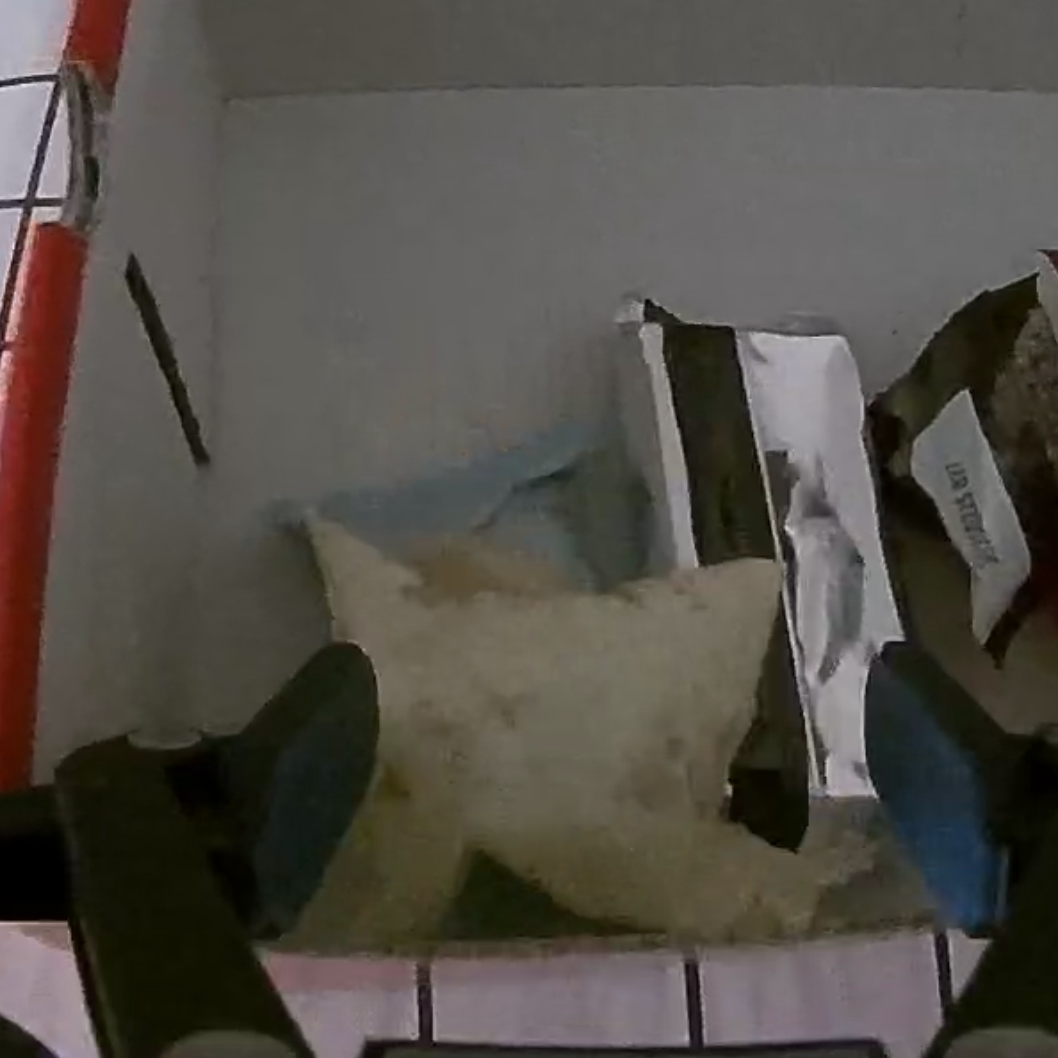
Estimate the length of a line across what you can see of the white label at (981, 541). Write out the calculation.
Physical size: about 3.8 cm
Opposite edges: (932, 419), (1009, 610)
Apparent size = sqrt((1009 - 932)^2 + (610 - 419)^2) = 206 px
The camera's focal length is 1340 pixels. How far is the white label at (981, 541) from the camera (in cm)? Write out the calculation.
Distance from the camera = focal length * physical size / apparent size = 1340 * 3.8 / 206 = 24.7 cm
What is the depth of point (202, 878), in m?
0.077
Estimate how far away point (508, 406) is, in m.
0.275
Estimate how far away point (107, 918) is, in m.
0.071
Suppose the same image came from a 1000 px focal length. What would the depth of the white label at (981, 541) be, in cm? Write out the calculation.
Distance from the camera = focal length * physical size / apparent size = 1000 * 3.8 / 206 = 18.4 cm
